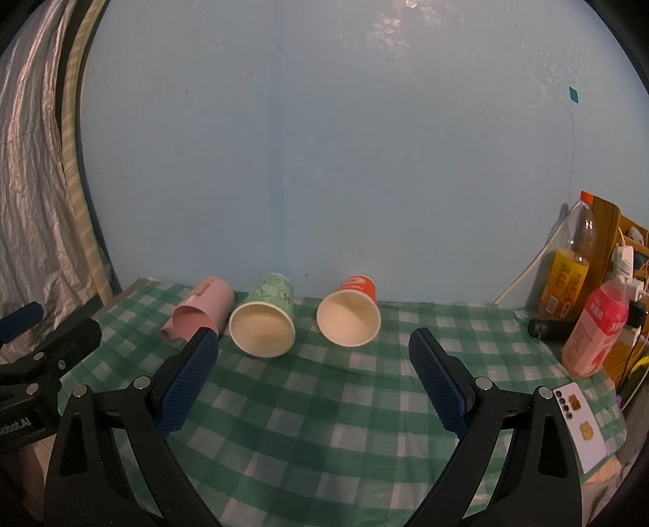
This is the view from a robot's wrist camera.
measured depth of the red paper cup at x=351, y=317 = 0.392 m
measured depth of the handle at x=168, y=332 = 0.321 m
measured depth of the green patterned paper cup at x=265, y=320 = 0.356 m
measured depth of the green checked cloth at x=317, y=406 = 0.248 m
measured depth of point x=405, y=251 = 0.393 m
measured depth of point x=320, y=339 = 0.355 m
